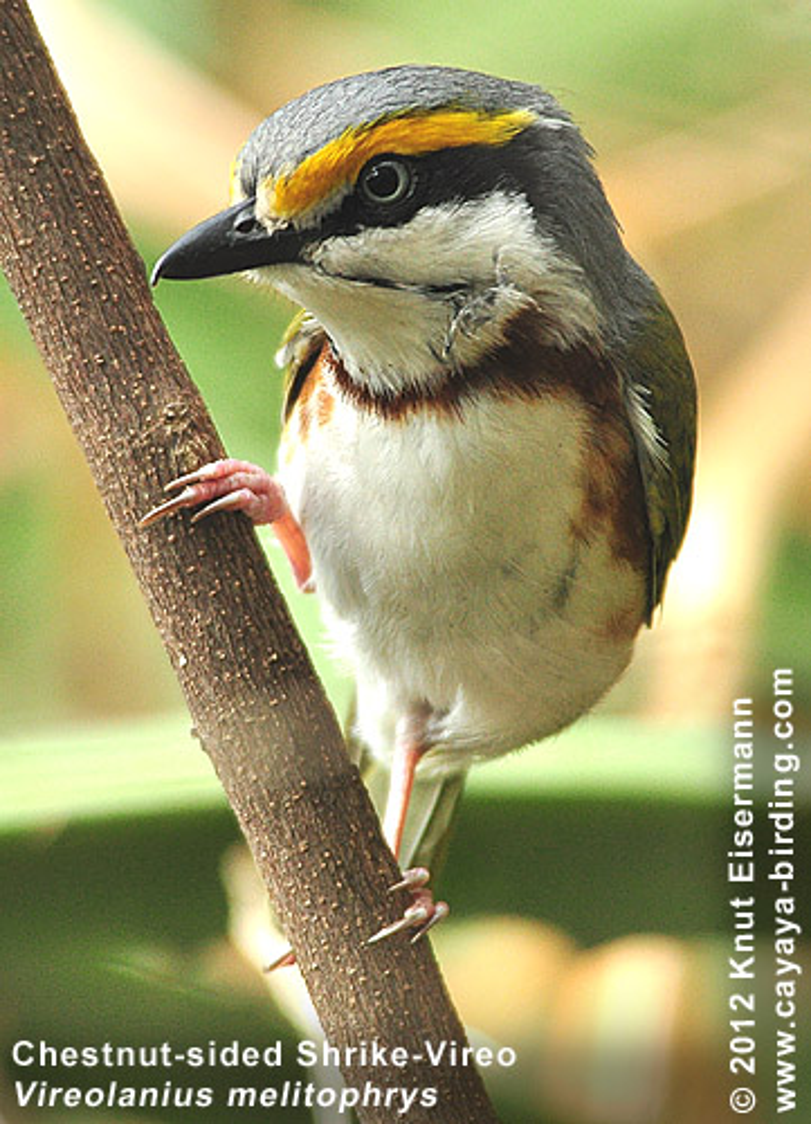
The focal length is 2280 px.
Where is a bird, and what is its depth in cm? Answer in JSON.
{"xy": [454, 417], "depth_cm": 24.3}
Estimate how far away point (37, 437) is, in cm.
31.2
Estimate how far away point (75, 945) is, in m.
0.259
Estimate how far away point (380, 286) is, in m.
0.225
